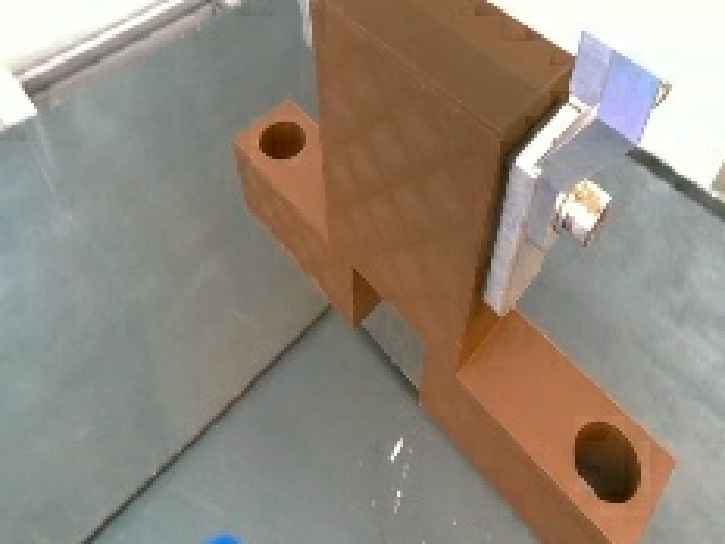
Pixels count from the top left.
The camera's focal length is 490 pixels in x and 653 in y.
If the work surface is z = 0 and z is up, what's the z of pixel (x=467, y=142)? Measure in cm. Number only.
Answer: 29.5
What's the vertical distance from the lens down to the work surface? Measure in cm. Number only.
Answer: 36.4
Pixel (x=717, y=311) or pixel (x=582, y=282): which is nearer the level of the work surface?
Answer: pixel (x=582, y=282)
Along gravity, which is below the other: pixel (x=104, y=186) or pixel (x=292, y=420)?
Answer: pixel (x=292, y=420)
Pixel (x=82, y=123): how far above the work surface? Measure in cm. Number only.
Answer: 14.9
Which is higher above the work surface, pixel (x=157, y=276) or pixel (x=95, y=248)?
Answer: pixel (x=95, y=248)
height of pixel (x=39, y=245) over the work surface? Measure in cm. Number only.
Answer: 11.8
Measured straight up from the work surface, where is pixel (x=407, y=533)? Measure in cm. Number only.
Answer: 0.0
